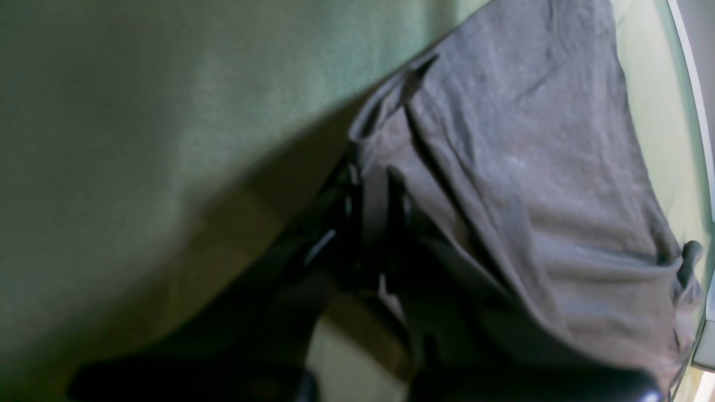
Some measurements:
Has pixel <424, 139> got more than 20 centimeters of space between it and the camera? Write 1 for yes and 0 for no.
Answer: 0
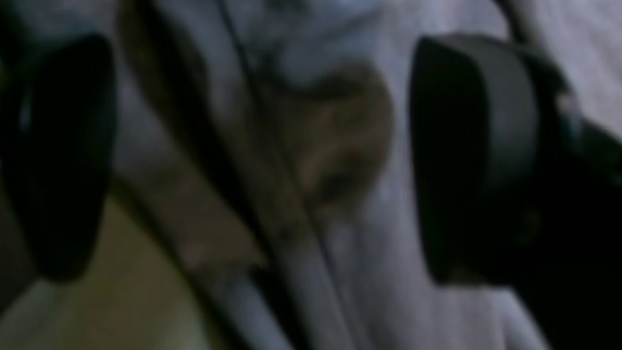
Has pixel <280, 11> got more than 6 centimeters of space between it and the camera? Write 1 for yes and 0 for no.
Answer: 1
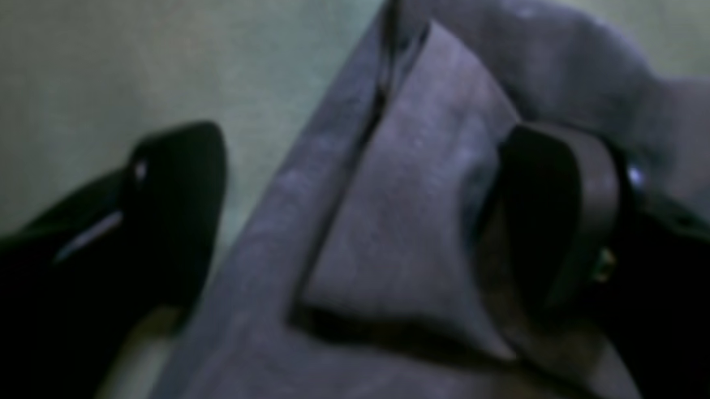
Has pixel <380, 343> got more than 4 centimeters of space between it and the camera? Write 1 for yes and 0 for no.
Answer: 1
